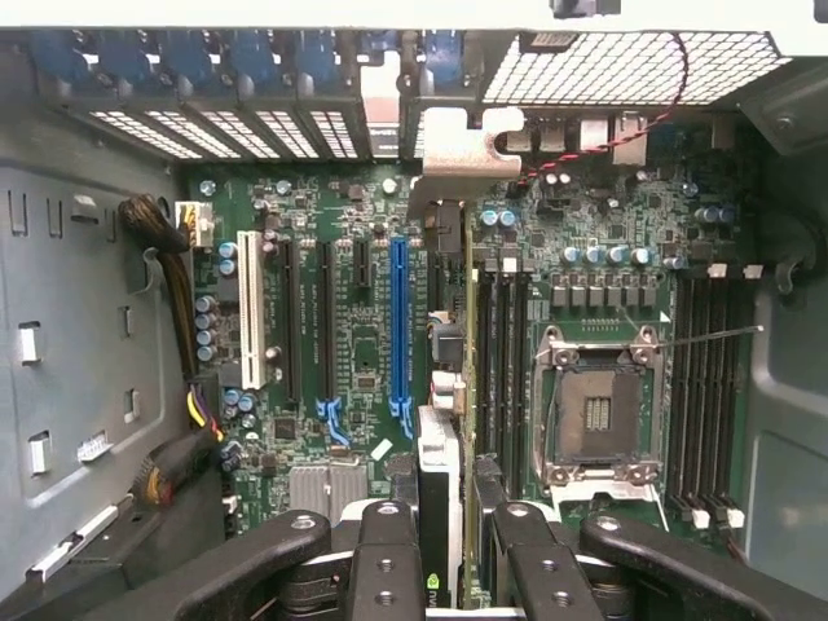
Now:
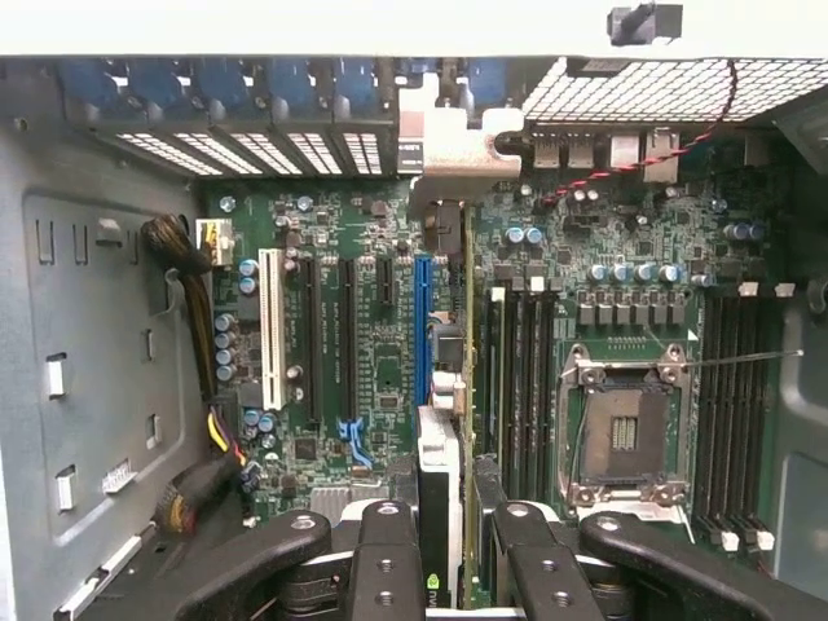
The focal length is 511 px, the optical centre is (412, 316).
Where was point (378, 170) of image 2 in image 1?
[353, 153]
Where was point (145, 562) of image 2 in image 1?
[121, 530]
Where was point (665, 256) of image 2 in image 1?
[637, 239]
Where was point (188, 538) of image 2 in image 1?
[164, 509]
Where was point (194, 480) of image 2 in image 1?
[171, 453]
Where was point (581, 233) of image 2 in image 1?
[554, 216]
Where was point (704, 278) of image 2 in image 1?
[675, 261]
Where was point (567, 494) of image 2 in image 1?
[541, 474]
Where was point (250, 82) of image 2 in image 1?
[216, 59]
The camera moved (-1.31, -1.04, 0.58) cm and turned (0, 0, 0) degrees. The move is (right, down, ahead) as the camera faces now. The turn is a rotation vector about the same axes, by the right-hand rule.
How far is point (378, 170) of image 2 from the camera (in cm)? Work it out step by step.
In image 1: (353, 153)
Lens distortion: small
Corrected for the turn = (353, 153) rotated by (0, 0, 0) degrees = (353, 153)
Parallax in x = 353 − 378 = -25 px
Pixels from centre = 353 − 412 = -59 px
Depth = (focal length × move right − pixels from centre × move ahead) / parallax = (511 × (-1.31) − (-59) × 0.58) / (-25) = (-669.41 − (-34.22)) / (-25) = -635.19 / (-25) = 25.4 cm
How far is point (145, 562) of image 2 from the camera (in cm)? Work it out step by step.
In image 1: (121, 530)
Lens distortion: small
Corrected for the turn = (121, 530) rotated by (0, 0, 0) degrees = (121, 530)
Parallax in y = 530 − 562 = -32 px
Pixels from centre = 530 − 316 = 214 px
Depth = (focal length × move down − pixels from centre × move ahead) / parallax = (511 × (-1.04) − 214 × 0.58) / (-32) = (-531.44 − 124.12) / (-32) = -655.56 / (-32) = 20.5 cm
